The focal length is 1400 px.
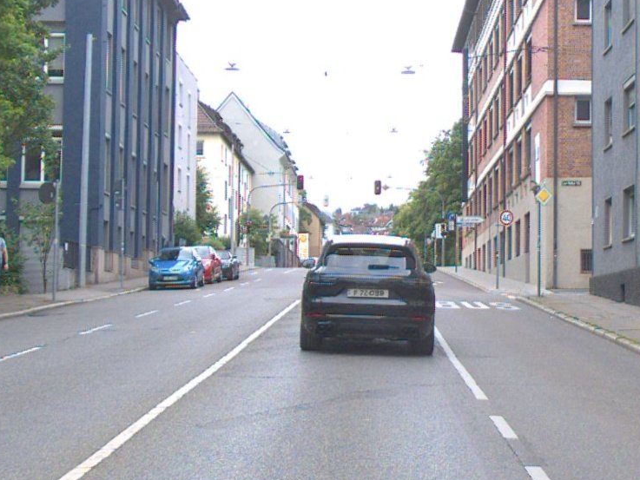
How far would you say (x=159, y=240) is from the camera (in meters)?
65.6

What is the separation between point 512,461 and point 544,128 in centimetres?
4476

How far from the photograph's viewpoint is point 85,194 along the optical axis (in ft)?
164

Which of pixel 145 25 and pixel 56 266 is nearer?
pixel 56 266

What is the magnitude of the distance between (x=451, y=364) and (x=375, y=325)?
1172 millimetres

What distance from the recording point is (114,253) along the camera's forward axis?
184ft

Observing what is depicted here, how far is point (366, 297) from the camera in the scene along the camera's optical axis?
19.5 meters

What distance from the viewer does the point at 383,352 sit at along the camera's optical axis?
20913 mm

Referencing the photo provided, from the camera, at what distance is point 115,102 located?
56369mm

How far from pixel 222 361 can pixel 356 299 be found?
208 centimetres

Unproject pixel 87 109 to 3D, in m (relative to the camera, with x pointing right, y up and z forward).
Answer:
(-8.15, 4.37, 49.97)

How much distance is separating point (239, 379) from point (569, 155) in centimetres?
3827

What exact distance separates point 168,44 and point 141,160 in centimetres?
1139

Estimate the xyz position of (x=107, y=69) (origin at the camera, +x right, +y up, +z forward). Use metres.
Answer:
(-8.09, 6.20, 54.12)

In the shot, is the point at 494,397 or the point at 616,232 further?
the point at 616,232

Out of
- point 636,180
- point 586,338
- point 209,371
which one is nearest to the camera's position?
point 209,371

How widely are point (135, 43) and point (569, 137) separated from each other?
19.5 m

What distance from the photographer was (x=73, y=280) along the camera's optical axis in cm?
4923

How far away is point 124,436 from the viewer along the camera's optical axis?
11182mm

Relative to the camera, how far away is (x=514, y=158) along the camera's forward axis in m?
68.9

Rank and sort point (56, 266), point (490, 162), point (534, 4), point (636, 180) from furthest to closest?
point (490, 162)
point (534, 4)
point (56, 266)
point (636, 180)

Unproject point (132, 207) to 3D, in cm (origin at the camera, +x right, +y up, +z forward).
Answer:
(-790, 132, 5994)
